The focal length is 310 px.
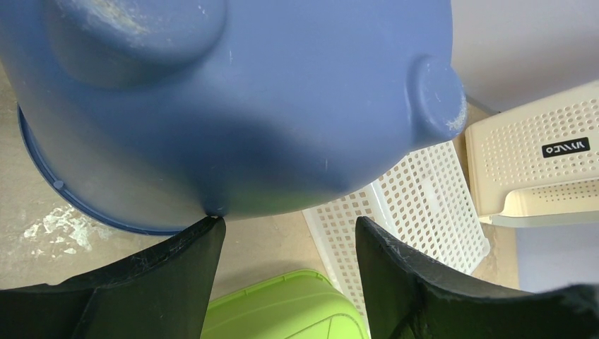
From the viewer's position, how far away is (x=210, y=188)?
0.112 meters

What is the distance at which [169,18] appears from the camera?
6.6 centimetres

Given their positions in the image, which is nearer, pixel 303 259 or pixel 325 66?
pixel 325 66

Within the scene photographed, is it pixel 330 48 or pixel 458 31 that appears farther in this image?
pixel 458 31

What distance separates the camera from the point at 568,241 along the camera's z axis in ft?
2.322

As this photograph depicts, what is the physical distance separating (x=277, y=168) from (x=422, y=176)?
0.338 meters

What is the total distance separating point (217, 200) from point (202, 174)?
2.1 centimetres

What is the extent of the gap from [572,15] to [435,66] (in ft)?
1.777

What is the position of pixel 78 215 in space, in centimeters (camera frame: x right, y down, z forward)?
(-20.2, 3.8, 27.0)

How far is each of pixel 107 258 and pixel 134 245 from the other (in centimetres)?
2.4

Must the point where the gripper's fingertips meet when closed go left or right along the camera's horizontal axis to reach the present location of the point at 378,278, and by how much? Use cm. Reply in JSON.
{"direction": "right", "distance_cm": 3.3}

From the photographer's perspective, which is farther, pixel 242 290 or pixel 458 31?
pixel 458 31

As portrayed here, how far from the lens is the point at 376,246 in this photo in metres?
0.107

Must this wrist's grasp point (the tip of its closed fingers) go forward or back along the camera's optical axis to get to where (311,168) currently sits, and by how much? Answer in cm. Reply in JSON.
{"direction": "back", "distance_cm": 4.6}

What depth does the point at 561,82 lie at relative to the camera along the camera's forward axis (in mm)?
635

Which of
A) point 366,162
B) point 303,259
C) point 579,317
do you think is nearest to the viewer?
point 579,317

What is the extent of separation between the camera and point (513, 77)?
63.1 centimetres

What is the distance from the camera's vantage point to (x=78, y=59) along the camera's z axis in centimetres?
7.3

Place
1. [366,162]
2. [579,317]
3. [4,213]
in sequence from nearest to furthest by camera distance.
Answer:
[579,317], [366,162], [4,213]

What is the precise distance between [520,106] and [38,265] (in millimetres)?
719

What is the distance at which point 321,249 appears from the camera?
415 mm

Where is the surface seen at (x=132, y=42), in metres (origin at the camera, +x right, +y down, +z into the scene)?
(-0.037, -0.028, 0.065)

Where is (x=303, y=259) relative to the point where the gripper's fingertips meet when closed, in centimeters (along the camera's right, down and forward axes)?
(0.7, 8.9, 24.8)

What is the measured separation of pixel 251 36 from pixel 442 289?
0.077 m

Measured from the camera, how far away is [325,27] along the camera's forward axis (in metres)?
0.095

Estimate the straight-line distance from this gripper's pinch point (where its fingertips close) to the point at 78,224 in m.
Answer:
0.230

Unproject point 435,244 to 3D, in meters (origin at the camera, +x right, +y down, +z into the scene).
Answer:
(0.171, 0.093, 0.393)
